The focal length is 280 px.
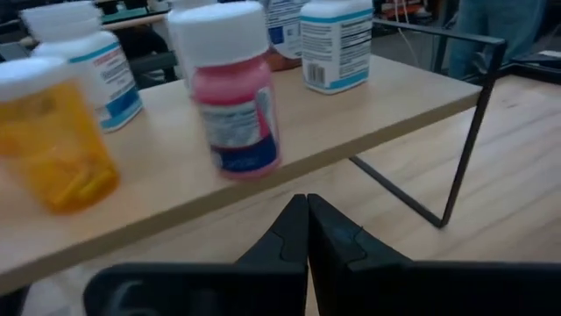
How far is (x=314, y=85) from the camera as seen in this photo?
0.225 m

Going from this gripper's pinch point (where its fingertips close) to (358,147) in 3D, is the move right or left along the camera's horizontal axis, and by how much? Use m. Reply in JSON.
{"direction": "right", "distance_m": 0.036}

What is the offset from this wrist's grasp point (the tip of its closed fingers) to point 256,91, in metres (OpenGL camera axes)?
(-0.022, 0.050, -0.018)

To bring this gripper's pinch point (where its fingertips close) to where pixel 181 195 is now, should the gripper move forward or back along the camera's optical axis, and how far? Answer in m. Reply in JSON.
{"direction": "forward", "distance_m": 0.034}

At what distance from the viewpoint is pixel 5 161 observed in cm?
11.9

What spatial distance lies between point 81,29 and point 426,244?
33.3 cm

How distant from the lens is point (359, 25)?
0.656 ft

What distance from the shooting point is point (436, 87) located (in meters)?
0.214

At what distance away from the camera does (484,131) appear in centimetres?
42.1

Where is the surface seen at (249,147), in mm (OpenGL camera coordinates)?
(-16, 7, -137)

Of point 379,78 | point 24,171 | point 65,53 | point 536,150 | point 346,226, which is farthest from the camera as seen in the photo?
point 536,150

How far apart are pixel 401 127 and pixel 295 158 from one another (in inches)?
2.93

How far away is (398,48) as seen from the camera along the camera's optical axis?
3468 millimetres

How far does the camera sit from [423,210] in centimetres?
30.6

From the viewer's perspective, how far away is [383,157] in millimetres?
391

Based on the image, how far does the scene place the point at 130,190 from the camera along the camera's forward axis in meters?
0.151

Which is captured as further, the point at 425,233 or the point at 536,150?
the point at 536,150

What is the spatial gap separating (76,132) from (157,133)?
0.071m

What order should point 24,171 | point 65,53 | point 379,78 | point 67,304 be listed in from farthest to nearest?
1. point 67,304
2. point 379,78
3. point 65,53
4. point 24,171

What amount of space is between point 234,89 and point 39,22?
0.500 feet

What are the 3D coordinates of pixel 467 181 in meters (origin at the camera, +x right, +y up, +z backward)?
(0.222, -0.025, -0.337)

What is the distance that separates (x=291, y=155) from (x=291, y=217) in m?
0.080

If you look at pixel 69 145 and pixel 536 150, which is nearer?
pixel 69 145

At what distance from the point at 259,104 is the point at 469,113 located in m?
0.466

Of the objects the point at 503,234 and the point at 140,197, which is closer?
the point at 140,197

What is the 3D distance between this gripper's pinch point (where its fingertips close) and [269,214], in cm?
22.3

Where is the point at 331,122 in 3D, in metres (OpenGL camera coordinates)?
(0.032, 0.025, -0.187)
